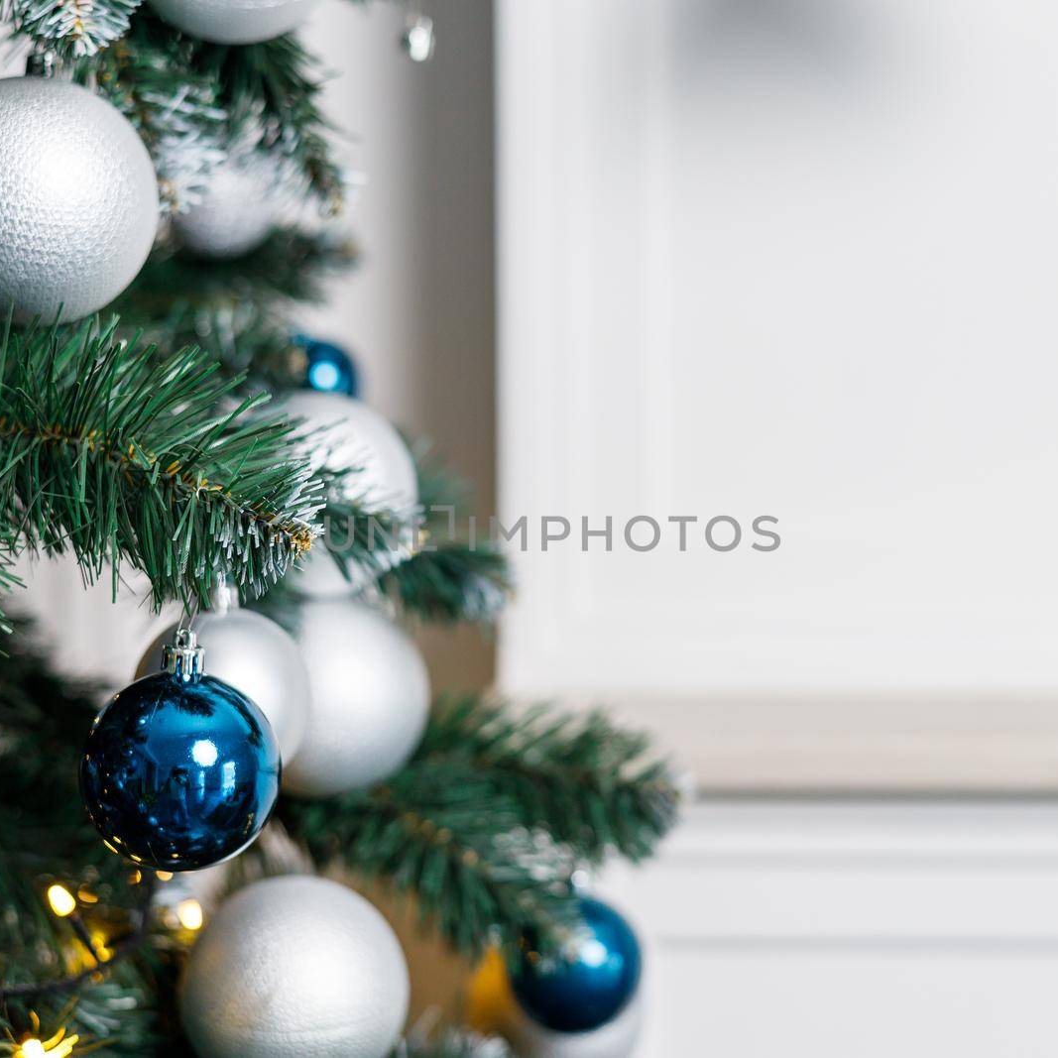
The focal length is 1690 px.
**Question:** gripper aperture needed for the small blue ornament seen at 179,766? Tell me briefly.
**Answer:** Looks like 2.4 inches.

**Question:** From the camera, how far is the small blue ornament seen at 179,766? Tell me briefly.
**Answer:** Depth: 20.1 inches.

